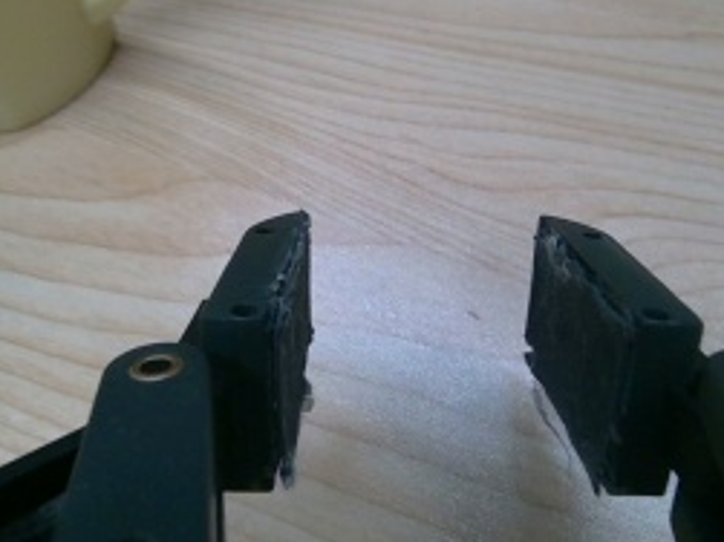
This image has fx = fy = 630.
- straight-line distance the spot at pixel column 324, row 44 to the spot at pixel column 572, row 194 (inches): 3
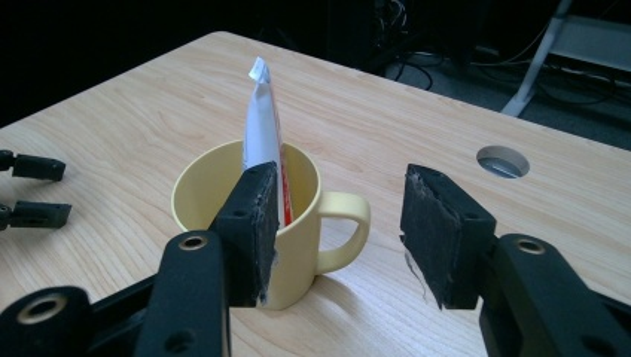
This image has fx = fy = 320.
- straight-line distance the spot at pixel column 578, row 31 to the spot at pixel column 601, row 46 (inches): 4
